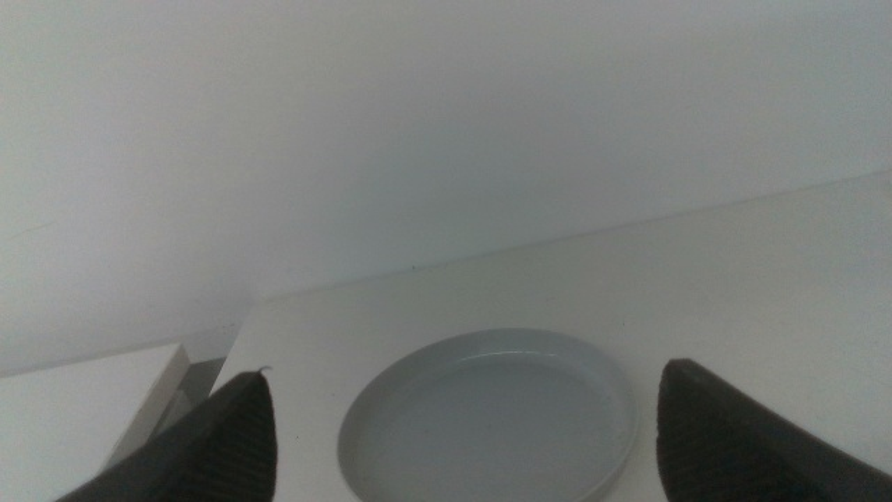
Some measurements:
Question: How far away along the pointing direction is the grey bowl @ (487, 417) from the gripper fingertips?
Answer: About 25.1 centimeters, forward only.

Question: To point the jaws dead-on at the grey bowl, how much should they move horizontally and vertically in the gripper's frame?
Answer: Move the gripper 2.4 centimeters right and 18.0 centimeters down.

